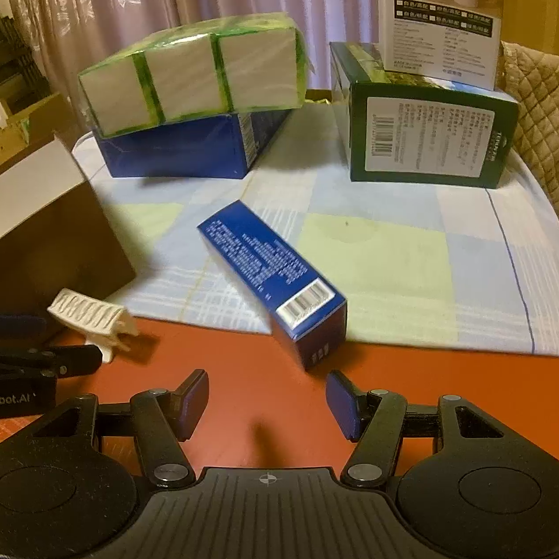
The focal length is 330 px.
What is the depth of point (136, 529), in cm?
4.0
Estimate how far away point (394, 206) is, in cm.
32.8
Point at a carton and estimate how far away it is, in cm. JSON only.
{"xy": [278, 280], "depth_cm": 19.8}
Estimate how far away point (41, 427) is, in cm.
6.5
